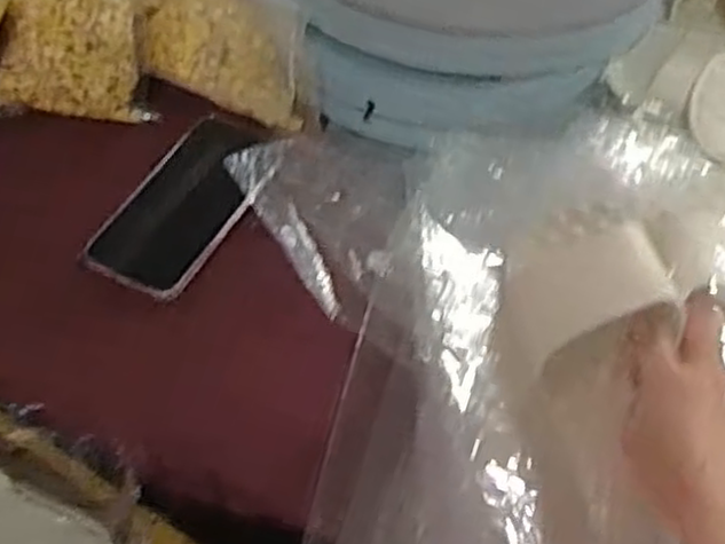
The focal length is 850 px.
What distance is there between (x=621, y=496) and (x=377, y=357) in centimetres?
17.7

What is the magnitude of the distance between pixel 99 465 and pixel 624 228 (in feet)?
1.617

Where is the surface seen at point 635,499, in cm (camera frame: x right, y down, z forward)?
(15.8, 13.2, 48.1)

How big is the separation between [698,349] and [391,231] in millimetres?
227

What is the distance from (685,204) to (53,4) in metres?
0.477

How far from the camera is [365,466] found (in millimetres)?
537

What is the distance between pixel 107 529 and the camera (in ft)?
2.351

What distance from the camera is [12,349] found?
2.693ft

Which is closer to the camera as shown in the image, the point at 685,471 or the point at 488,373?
the point at 685,471

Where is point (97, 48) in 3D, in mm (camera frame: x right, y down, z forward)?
(-198, -169, 662)

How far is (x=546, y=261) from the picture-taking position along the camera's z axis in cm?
56.1

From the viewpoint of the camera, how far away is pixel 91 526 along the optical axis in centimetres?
71.5

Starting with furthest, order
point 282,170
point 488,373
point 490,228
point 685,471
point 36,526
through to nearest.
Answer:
point 36,526, point 282,170, point 490,228, point 488,373, point 685,471

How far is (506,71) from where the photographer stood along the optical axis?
64.8 centimetres

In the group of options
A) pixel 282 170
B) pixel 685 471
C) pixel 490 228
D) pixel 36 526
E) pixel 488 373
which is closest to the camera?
pixel 685 471

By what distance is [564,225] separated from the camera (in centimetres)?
56.9

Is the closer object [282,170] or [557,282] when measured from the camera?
[557,282]

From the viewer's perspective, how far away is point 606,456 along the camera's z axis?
0.495m

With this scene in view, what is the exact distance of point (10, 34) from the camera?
2.185 feet

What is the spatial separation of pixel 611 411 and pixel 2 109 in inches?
20.45

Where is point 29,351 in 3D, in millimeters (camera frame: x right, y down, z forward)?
(-305, 73, 809)

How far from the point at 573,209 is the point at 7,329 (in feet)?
1.761
